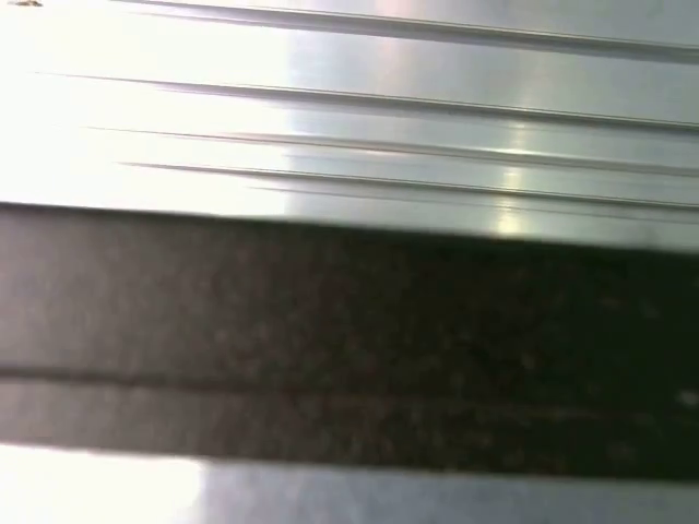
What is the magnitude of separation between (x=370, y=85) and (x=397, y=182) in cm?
4.7

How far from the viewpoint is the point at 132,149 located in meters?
0.204

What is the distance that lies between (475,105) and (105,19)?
0.178 meters

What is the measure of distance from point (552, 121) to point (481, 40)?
51 millimetres

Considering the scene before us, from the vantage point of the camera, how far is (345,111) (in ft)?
0.662

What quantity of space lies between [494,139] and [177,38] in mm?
156

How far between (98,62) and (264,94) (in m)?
0.079

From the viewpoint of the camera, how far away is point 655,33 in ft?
0.664

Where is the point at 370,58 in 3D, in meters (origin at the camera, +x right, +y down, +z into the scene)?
(0.010, -0.098, 0.201)

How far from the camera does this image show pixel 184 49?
0.200 meters

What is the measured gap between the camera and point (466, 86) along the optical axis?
0.203 metres

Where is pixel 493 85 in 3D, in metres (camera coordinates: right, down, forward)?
(0.068, -0.086, 0.203)

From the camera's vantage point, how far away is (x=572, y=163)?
206mm

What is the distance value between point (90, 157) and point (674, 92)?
0.281 meters

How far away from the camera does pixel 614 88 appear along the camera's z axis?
203 millimetres

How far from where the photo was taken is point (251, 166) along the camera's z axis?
205mm

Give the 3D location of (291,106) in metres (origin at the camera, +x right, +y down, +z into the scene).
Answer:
(-0.027, -0.075, 0.201)

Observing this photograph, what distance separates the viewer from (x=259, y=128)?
0.201 m
